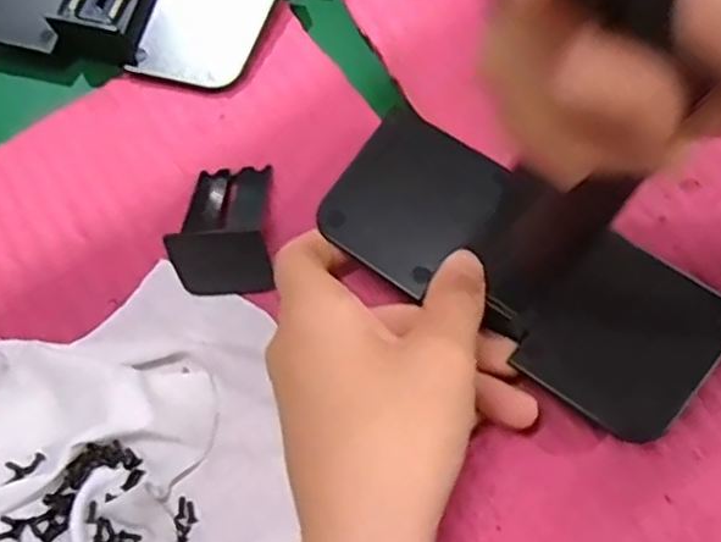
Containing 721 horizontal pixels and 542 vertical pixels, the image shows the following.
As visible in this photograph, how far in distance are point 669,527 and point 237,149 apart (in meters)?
0.24

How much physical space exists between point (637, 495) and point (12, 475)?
0.23 meters

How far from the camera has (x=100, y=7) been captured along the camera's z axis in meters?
0.36

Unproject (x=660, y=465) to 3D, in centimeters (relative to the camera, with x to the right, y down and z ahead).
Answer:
(11.0, 7.1, 26.6)

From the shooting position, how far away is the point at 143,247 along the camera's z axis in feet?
1.08

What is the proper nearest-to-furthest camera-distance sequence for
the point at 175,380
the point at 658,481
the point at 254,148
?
the point at 658,481 → the point at 175,380 → the point at 254,148

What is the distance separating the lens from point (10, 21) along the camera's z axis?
374 millimetres

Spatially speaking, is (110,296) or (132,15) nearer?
(110,296)

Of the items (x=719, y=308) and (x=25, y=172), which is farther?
(x=25, y=172)

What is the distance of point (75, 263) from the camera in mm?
327

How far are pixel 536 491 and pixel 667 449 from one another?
0.05 metres

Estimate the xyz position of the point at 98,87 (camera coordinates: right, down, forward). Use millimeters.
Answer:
(-129, -91, 363)

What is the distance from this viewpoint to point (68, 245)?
33.1 centimetres

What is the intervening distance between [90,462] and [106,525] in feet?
0.08

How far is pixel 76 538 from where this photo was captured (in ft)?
0.91

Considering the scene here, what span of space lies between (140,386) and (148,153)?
0.383 ft

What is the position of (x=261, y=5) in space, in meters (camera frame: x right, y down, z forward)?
(-0.049, -0.131, 0.359)

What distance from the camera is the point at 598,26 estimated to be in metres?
0.13

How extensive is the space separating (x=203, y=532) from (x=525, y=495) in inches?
4.70

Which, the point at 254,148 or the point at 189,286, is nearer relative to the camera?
the point at 189,286

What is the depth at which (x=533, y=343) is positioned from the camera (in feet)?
0.89

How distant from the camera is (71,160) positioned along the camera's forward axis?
349 millimetres

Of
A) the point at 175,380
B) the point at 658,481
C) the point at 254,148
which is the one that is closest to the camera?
the point at 658,481
